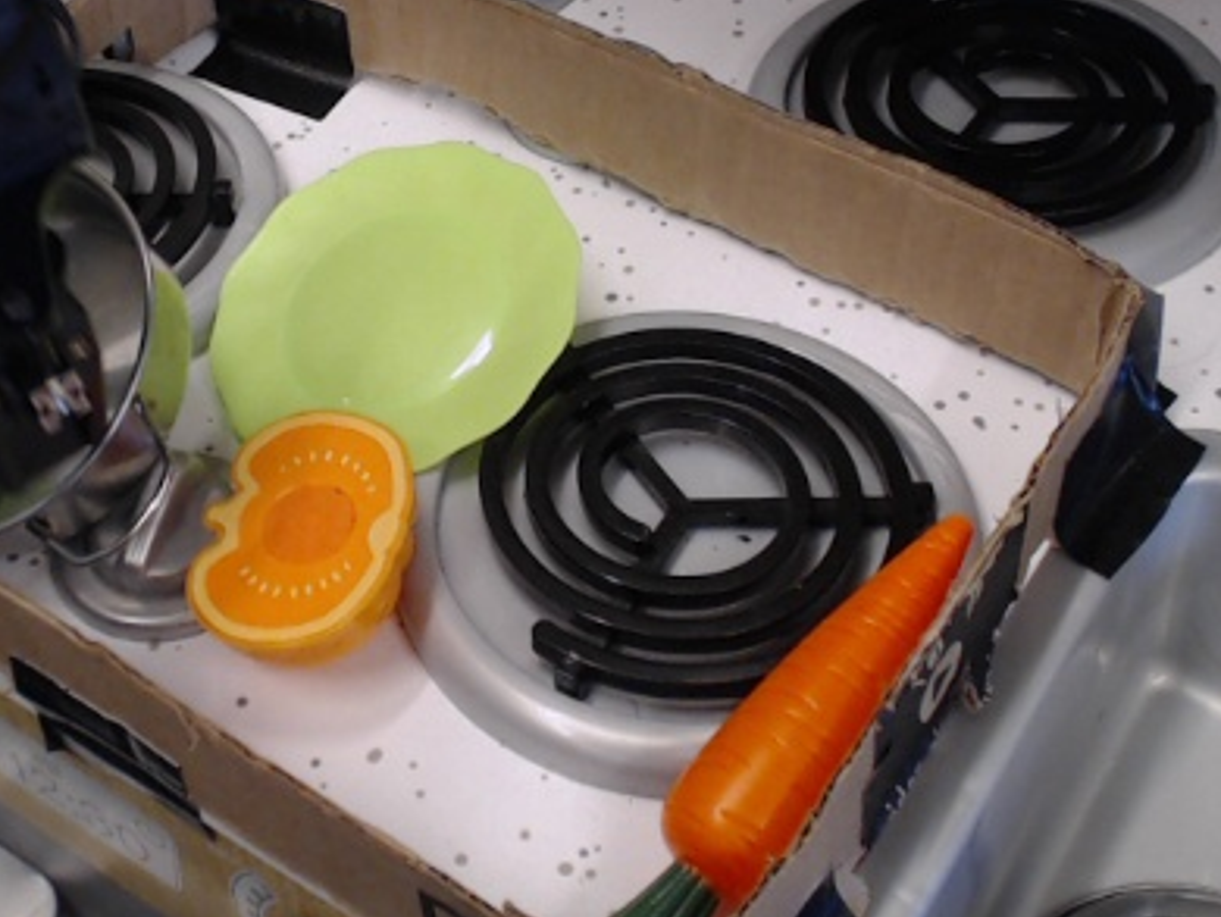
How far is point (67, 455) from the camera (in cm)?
40.8
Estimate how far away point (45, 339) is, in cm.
36.9
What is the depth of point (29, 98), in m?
0.366
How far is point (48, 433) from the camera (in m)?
0.400
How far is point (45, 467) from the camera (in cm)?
40.6
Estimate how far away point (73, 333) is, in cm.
37.3
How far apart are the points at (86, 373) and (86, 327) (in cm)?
1.2
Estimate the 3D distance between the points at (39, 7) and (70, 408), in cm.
7.7
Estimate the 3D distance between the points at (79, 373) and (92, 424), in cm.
2.4
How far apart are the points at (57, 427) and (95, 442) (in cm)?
1.1
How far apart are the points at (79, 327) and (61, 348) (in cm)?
0.6
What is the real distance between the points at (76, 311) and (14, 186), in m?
0.028
